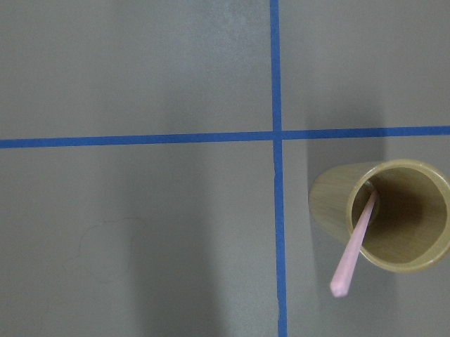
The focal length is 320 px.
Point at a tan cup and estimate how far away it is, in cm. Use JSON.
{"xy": [406, 239], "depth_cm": 26.8}
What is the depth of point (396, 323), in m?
0.348
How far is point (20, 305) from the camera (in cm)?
36.8
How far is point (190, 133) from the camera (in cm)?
36.4
